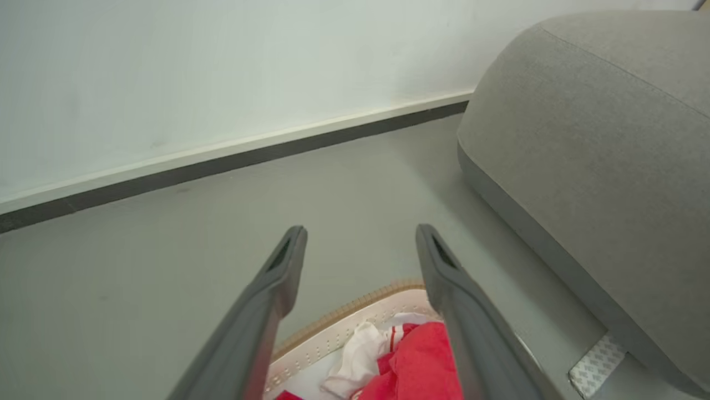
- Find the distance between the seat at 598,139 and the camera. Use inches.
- Around 12.7 in
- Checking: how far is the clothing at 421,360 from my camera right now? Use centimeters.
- Around 26.3 cm
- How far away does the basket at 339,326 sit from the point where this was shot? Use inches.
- Around 11.7 in
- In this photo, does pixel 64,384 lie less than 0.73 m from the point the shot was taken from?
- Yes
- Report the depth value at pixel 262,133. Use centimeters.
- Around 56.3 cm
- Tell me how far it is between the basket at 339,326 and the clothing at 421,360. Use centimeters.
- Around 9.2 cm
